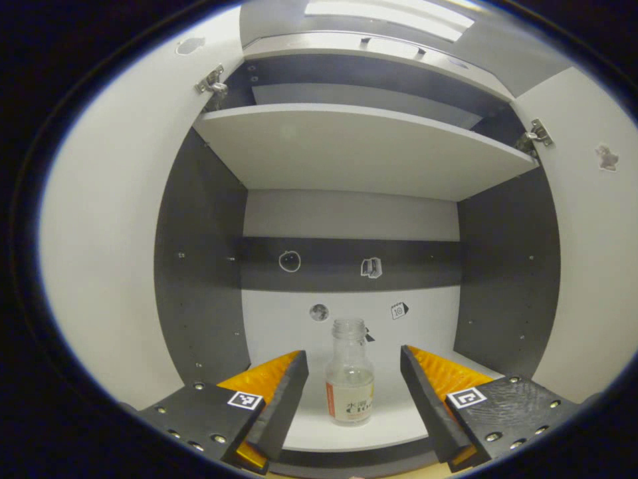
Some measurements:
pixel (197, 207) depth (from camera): 25 centimeters
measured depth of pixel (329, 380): 21 centimeters
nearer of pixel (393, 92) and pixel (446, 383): pixel (446, 383)
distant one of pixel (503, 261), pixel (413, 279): pixel (413, 279)
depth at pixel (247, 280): 43 centimeters
